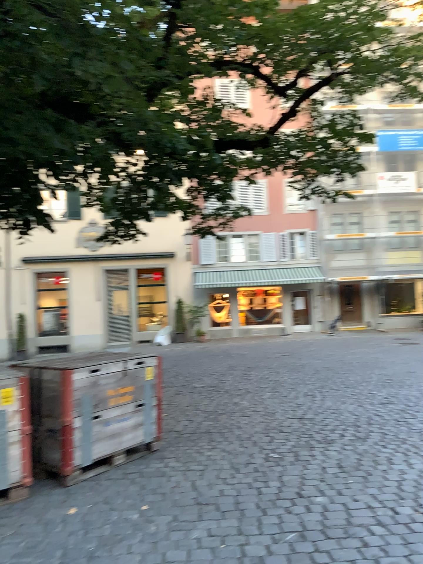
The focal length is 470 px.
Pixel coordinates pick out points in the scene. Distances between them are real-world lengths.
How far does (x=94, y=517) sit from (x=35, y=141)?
3.17 metres

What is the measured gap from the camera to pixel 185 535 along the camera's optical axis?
292 cm

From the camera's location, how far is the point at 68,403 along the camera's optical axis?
393cm

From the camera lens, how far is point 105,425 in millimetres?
4168

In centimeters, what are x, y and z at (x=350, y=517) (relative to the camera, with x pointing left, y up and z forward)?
(-92, -159, 310)

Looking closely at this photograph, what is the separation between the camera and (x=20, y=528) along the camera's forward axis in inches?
121

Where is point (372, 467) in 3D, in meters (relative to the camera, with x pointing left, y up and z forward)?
(-1.36, -1.61, 3.96)

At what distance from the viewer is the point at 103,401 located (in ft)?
13.6

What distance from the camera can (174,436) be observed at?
4.94 m

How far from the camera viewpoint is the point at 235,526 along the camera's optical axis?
3.01 metres

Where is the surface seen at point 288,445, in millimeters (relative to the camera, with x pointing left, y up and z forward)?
(-757, -1641, 4566)

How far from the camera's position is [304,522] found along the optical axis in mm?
3049

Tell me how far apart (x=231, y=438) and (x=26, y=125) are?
11.6 feet

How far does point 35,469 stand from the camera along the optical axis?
13.2 feet
